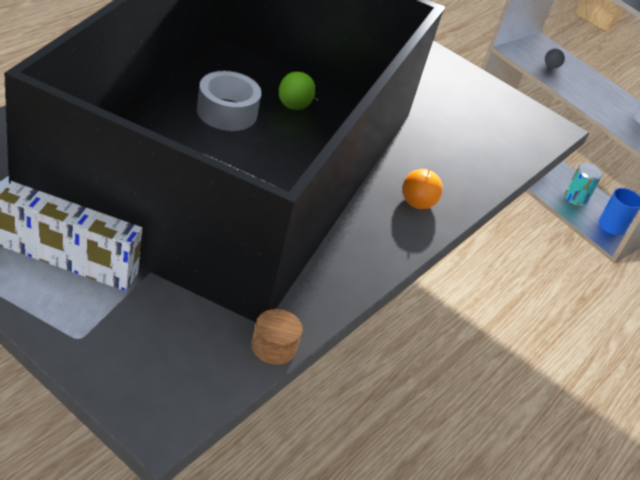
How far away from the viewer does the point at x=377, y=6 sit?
Depth: 1.50 m.
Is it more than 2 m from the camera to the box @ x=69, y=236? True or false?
False
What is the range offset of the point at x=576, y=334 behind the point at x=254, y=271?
It's 1.14 m farther away.
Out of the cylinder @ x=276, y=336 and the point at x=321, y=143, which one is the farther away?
The point at x=321, y=143 is deeper.
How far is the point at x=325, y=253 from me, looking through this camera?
1.31 m or so.
